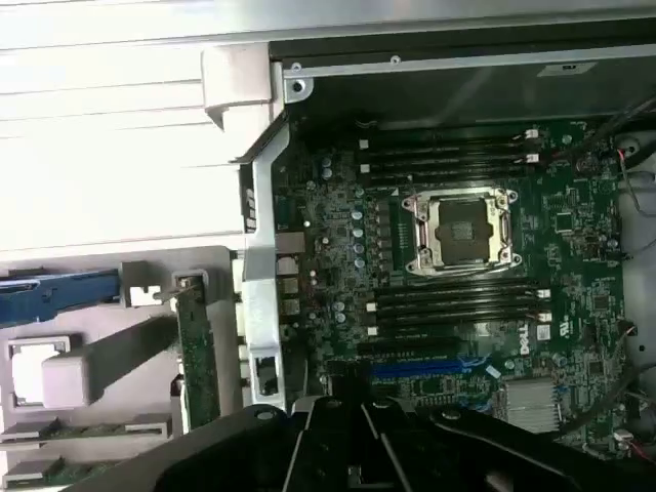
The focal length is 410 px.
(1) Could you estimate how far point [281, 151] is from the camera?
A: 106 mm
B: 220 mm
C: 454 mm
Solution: B: 220 mm
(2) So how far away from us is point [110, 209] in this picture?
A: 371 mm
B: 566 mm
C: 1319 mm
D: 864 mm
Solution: A: 371 mm
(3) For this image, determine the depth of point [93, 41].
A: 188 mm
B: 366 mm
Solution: B: 366 mm
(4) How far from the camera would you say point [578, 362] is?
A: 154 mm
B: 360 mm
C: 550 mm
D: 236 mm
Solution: B: 360 mm
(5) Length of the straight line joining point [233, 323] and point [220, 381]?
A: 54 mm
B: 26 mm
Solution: A: 54 mm
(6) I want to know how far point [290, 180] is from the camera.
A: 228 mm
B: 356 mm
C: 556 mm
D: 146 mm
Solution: B: 356 mm
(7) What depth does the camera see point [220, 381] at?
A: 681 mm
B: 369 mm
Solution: B: 369 mm
